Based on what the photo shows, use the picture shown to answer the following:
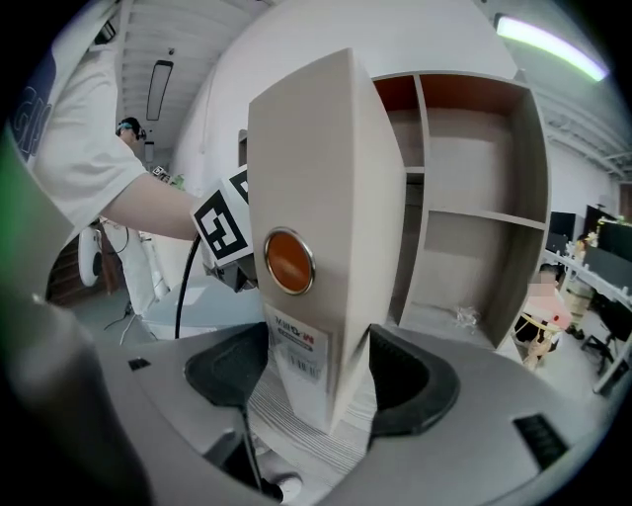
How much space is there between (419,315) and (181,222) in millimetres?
520

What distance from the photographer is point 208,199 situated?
9.8 cm

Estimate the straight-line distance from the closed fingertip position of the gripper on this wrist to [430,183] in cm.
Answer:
28.6

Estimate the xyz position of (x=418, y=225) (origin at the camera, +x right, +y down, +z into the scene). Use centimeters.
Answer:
(25.2, -6.5, 33.9)

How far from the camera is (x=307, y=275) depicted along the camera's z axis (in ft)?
0.19

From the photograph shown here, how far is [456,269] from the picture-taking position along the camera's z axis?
308 millimetres

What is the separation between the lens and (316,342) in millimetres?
68

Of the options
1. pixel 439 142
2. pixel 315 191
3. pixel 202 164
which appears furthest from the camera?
pixel 202 164

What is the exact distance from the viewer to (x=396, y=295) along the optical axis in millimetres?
415

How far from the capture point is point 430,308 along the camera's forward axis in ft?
1.16

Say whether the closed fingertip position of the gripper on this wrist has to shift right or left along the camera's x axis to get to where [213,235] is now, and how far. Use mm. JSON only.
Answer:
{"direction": "left", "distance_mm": 84}

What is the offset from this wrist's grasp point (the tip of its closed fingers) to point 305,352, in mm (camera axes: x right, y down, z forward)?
(-1, 4, -32)

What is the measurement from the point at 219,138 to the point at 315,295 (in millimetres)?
1348

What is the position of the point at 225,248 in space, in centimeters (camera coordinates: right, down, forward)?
(-7.9, -0.2, 11.4)

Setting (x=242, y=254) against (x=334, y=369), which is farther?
(x=242, y=254)

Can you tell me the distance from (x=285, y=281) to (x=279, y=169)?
4.8cm

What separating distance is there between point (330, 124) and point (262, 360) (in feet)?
0.41

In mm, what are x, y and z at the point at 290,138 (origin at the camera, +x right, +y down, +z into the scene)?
(-11, -43, 49)

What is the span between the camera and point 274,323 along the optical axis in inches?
3.22

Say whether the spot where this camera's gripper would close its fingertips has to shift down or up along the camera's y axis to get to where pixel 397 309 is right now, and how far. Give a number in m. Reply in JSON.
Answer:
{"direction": "down", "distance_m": 0.105}

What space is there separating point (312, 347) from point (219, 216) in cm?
11.1

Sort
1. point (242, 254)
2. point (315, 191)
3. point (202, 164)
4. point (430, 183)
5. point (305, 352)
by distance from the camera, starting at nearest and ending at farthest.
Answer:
point (315, 191) → point (305, 352) → point (242, 254) → point (430, 183) → point (202, 164)

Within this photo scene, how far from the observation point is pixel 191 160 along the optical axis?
4.306 ft

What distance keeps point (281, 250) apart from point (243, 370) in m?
0.07

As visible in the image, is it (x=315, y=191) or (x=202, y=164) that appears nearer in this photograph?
(x=315, y=191)

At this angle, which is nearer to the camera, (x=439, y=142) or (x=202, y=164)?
(x=439, y=142)

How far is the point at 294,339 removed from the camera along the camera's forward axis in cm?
7.6
